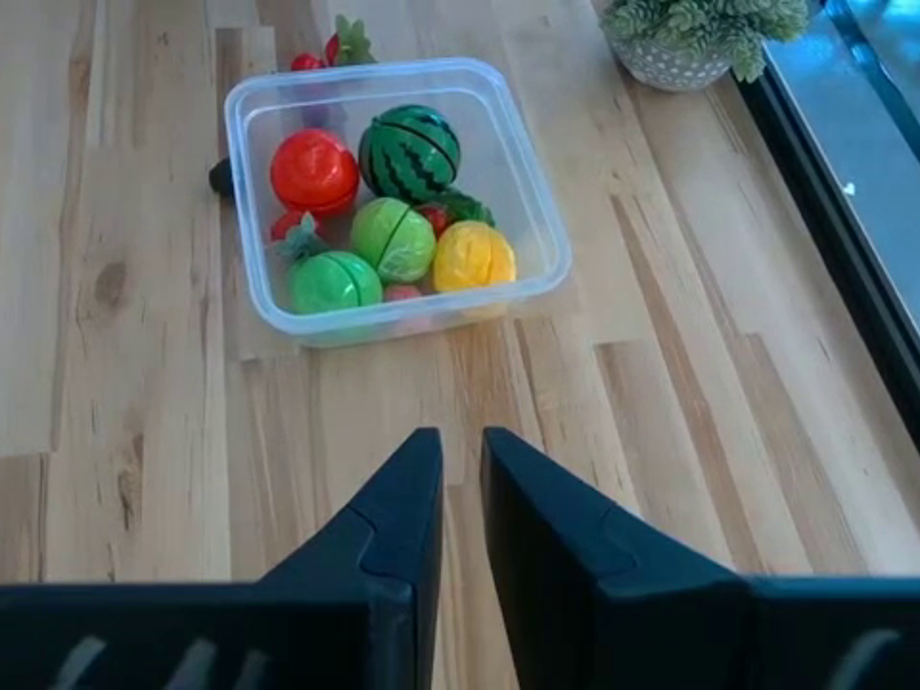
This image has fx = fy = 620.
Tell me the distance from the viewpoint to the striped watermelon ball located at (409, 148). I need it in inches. Its depth is about 15.0 in.
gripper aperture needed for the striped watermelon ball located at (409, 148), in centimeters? 6.4 cm wide.
